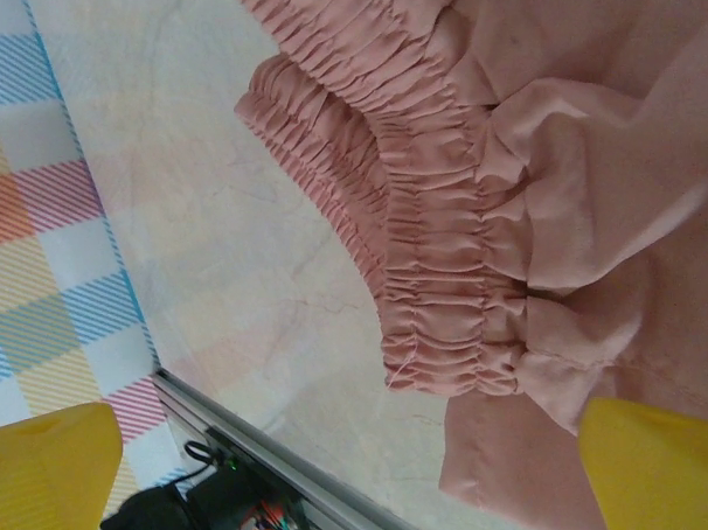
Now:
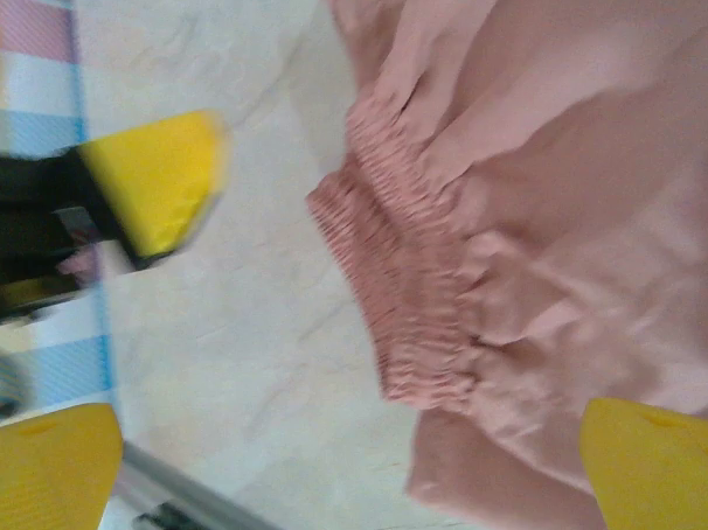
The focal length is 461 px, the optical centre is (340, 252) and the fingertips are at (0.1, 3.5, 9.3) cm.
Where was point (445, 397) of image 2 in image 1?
[478, 379]
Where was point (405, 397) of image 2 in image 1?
[415, 384]
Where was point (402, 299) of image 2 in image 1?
[388, 234]
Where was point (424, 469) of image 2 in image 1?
[462, 463]
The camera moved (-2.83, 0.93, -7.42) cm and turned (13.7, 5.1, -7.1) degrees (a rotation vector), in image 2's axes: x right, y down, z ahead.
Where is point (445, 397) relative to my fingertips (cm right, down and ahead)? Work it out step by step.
Match in image 1: (478, 379)
Lens distortion: small
Without the rotation = (478, 379) rotated by (-13.7, -5.1, 7.1) degrees = (421, 520)
Shift in y = 520 - 397 = 123 px
Pixels from centre = 520 - 252 = 268 px
Depth = (focal length · move down - pixels from centre · move ahead) / shift = (461 · 0.93 - 268 · (-7.42)) / 123 = (428.73 - (-1988.56)) / 123 = 2417.29 / 123 = 19.7 cm
Right of the camera = (x - centre x) · depth / focal length = (445 - 340) · 19.7 / 461 = 4.5 cm
Down from the camera = (y - centre y) · depth / focal length = (397 - 252) · 19.7 / 461 = 6.2 cm
Offset = (right, down, depth) - fingertips = (4.5, 6.2, 19.7) - (0.1, 3.5, 9.3) = (4.4, 2.7, 10.4) cm
Would closing now pinch that exact spot? no
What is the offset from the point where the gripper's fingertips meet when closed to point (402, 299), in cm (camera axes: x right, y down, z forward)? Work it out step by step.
Match in image 1: (388, 234)
Lens distortion: small
Without the rotation = (388, 234) rotated by (-13.7, -5.1, 7.1) degrees = (342, 349)
Shift in x = 342 - 402 = -60 px
Pixels from centre = 342 - 340 = 2 px
Depth = (focal length · move right - pixels from centre · move ahead) / shift = (461 · (-2.83) - 2 · (-7.42)) / (-60) = (-1304.63 - (-14.84)) / (-60) = -1289.79 / (-60) = 21.5 cm
Right of the camera = (x - centre x) · depth / focal length = (402 - 340) · 21.5 / 461 = 2.9 cm
Down from the camera = (y - centre y) · depth / focal length = (299 - 252) · 21.5 / 461 = 2.2 cm
Offset = (right, down, depth) - fingertips = (2.9, 2.2, 21.5) - (0.1, 3.5, 9.3) = (2.8, -1.3, 12.2) cm
Would closing now pinch that exact spot? no
